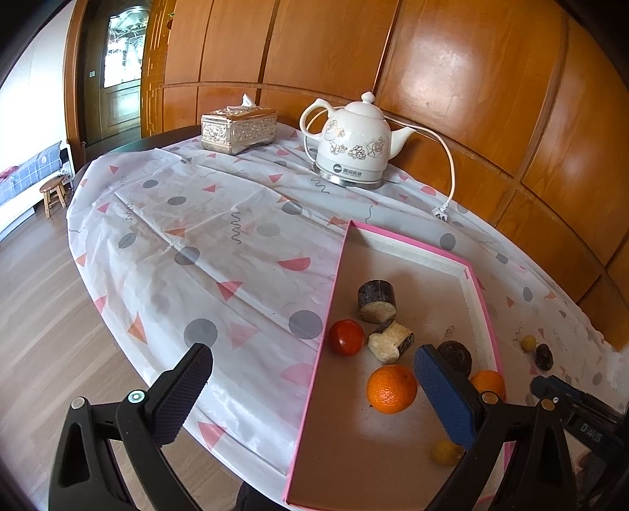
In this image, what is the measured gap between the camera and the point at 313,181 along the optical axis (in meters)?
0.411

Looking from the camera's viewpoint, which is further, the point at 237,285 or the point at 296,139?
the point at 296,139

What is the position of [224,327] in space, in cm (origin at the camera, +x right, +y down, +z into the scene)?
(-7.5, 4.5, 19.2)

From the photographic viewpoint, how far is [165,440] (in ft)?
0.181

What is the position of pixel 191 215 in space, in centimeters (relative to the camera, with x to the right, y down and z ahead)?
(-16.7, -8.1, 29.6)

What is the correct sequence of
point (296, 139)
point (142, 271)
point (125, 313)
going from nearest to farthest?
point (125, 313), point (142, 271), point (296, 139)

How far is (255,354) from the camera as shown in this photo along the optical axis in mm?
181

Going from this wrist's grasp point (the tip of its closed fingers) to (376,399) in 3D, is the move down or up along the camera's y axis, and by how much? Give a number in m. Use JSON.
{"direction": "down", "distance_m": 0.053}

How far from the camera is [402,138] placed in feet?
1.322

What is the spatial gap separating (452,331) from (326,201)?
0.263 m

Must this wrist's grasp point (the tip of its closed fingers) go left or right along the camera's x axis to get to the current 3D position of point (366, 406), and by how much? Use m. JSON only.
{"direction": "right", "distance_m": 0.042}

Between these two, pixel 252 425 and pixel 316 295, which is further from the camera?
pixel 316 295

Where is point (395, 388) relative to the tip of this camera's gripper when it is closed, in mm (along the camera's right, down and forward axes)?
(56, 43, 14)

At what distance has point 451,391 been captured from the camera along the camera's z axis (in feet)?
0.228

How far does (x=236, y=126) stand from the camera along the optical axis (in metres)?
0.437

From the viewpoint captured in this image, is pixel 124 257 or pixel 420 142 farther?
pixel 420 142

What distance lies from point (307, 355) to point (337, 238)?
173 mm

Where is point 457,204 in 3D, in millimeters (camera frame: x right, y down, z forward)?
(327, -157, 459)

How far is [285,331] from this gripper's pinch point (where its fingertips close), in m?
0.076

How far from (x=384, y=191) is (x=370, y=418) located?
0.428 metres

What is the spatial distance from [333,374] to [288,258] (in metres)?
0.140

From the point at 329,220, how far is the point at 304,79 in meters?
0.483

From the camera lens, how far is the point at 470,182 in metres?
0.433

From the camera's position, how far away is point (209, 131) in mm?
454

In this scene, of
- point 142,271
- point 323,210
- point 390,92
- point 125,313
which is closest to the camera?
point 125,313

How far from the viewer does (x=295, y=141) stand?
58.0 cm

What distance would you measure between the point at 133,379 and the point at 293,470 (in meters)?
0.174
